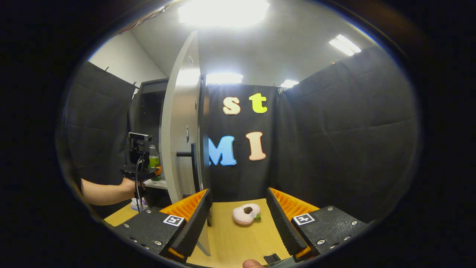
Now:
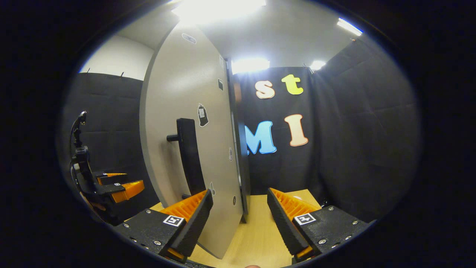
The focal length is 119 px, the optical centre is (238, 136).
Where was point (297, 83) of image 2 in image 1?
[263, 102]
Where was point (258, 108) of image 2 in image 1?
[222, 123]
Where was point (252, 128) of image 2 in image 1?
[215, 142]
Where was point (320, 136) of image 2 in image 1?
[277, 153]
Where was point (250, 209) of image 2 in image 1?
[213, 214]
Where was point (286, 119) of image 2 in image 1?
[247, 135]
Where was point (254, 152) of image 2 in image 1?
[216, 163]
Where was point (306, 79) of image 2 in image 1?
[272, 98]
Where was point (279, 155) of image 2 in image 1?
[238, 168]
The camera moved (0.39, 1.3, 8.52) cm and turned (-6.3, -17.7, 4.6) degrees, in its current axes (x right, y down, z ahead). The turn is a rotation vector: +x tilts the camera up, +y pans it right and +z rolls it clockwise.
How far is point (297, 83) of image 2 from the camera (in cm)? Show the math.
In image 1: (263, 102)
Lens distortion: too large to triangulate
Estimated depth ≈ 96.6 cm
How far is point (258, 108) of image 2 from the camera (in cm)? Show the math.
In image 1: (222, 123)
Lens distortion: too large to triangulate
Estimated depth ≈ 99.4 cm
